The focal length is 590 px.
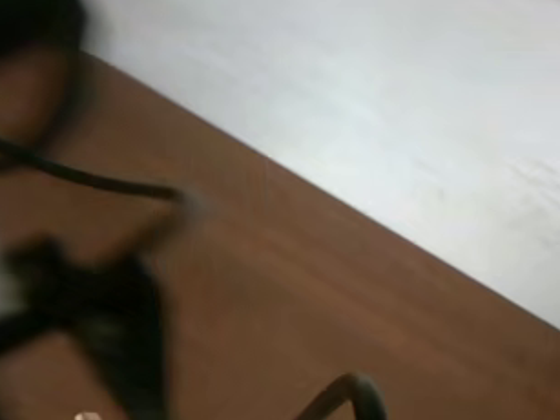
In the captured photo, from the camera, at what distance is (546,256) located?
0.64m

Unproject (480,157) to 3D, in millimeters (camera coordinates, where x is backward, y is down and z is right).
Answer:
(-606, -55, 212)

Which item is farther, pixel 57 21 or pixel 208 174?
pixel 208 174

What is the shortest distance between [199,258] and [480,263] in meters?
0.34

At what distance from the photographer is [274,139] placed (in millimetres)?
763

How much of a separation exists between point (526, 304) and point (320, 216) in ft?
0.94

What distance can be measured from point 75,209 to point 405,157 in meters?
0.37

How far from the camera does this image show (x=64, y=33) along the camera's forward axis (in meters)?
0.20

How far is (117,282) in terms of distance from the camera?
0.19 metres

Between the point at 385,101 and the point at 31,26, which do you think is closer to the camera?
the point at 31,26

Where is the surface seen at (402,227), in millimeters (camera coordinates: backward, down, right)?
(-740, 22, 156)

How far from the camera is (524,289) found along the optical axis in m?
0.69

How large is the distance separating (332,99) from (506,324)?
34.4cm

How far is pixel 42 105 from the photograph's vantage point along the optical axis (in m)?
0.78

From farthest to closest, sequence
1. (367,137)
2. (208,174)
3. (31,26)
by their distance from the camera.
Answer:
(208,174) > (367,137) > (31,26)

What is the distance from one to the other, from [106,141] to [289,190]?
0.735 feet

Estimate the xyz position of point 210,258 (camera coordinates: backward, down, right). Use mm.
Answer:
(-686, 55, -74)

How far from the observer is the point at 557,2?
46.6cm

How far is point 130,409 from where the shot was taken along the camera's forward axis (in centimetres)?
19.6

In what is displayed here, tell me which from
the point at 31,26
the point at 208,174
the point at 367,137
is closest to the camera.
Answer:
the point at 31,26

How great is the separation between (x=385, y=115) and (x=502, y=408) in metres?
0.35

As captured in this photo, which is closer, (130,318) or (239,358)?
(130,318)

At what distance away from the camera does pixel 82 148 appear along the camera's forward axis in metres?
0.75
